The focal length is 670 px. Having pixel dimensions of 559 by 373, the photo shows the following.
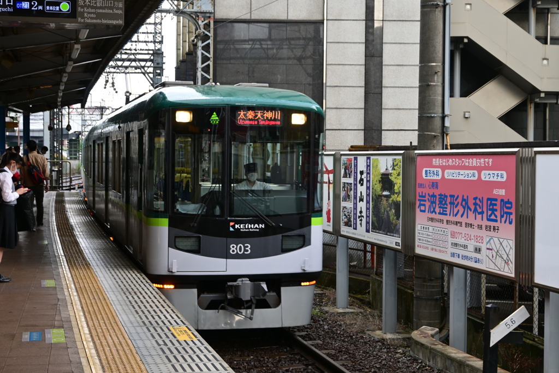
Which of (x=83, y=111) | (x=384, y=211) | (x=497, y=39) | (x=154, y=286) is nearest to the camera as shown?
(x=154, y=286)

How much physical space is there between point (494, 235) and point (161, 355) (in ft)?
10.8

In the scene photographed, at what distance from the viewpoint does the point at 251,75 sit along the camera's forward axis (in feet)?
62.3

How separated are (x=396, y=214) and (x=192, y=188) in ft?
8.20

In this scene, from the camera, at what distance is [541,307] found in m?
7.83

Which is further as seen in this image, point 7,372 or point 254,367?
point 254,367

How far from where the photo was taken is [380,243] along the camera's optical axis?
8.47 metres

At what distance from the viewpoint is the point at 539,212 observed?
18.3 ft

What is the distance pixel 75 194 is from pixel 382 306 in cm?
1945

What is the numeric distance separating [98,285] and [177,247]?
92cm

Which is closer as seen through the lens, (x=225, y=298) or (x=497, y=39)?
(x=225, y=298)

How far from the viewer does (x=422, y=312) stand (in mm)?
8141

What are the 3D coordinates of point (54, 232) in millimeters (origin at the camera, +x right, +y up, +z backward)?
(-4153, -848, -12320)

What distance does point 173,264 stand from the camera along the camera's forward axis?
7.34 m

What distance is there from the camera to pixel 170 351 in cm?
480

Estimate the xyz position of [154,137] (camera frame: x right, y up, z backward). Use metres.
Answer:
(-1.41, 0.55, -7.52)

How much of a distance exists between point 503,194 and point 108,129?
8.00 metres

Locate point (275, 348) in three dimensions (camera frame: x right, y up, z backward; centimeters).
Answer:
(-5, -194, -798)

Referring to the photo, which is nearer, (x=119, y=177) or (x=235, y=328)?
(x=235, y=328)

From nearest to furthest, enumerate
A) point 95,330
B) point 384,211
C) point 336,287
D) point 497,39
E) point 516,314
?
1. point 516,314
2. point 95,330
3. point 384,211
4. point 336,287
5. point 497,39

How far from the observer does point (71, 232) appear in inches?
484

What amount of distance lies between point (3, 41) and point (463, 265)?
8511 millimetres

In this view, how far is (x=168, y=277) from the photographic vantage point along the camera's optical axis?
7.37 meters
